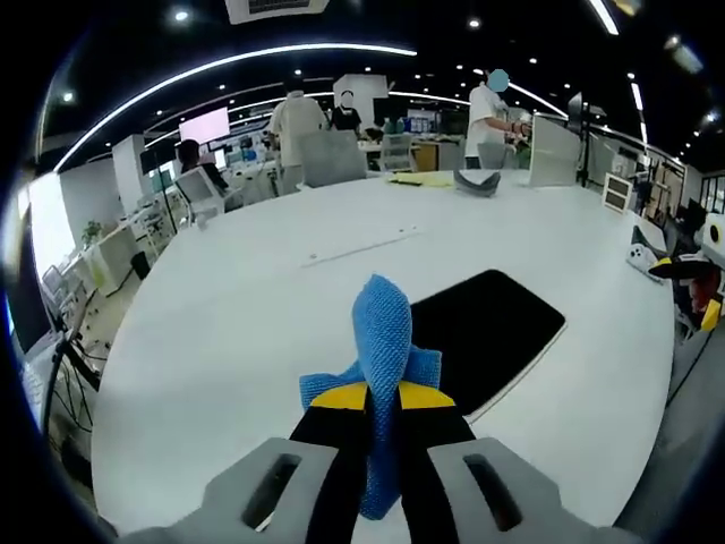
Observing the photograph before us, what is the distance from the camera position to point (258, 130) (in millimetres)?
4717

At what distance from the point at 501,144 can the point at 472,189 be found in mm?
990

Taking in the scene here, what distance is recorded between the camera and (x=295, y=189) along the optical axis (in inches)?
77.27

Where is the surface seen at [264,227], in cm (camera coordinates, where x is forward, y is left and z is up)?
(60.4, 30.8, 14.1)

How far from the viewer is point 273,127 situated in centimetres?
176.5

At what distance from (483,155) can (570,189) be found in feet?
2.022

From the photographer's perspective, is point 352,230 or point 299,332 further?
point 352,230

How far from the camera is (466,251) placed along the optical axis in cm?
43.0

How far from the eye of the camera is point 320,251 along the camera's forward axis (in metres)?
0.461

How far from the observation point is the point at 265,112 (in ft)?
14.946

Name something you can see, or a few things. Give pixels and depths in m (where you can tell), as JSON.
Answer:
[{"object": "white table", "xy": [249, 306], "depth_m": 0.332}, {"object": "blue cleaning cloth", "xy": [382, 329], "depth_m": 0.114}, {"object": "dark rectangular mirror", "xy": [486, 331]}]

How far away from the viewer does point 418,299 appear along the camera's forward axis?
0.324 meters

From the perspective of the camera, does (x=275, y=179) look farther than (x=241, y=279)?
Yes

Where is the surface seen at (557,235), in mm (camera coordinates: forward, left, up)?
(485, -474, 112)

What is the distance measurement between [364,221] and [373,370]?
50.3 centimetres

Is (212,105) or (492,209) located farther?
(212,105)

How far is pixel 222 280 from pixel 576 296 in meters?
0.640

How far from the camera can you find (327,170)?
4.893 ft
